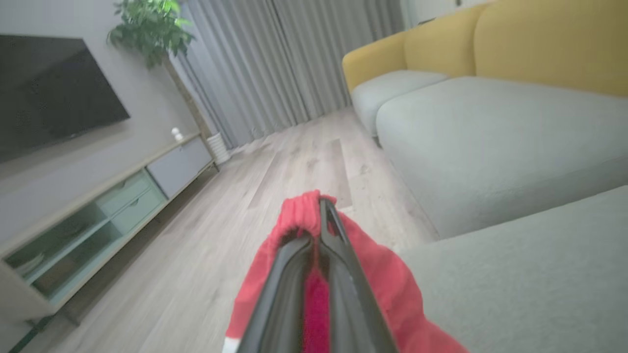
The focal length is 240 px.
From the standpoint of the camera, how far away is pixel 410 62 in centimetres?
222.9

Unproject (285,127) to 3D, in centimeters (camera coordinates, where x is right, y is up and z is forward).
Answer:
(-42.6, 90.5, 361.7)

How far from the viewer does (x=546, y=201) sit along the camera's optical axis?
18.68 inches

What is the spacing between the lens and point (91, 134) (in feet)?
5.994

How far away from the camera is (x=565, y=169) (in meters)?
0.471

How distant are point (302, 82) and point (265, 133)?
35.97 inches

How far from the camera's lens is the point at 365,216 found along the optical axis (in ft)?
3.698

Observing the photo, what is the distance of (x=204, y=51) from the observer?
3.189m

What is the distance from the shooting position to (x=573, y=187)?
463mm

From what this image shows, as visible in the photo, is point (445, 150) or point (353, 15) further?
point (353, 15)

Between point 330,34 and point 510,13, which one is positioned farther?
point 330,34

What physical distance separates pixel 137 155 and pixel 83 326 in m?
1.527

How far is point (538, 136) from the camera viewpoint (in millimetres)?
557

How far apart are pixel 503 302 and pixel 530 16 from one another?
3.870 feet

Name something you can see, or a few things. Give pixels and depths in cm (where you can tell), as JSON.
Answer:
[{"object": "red cloth", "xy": [303, 215]}, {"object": "wooden floor", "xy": [206, 230], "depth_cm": 159.9}]

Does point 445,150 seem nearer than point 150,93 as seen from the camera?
Yes

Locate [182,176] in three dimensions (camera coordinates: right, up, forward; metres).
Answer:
(-1.195, 0.100, 2.171)

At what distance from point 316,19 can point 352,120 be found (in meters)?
1.487
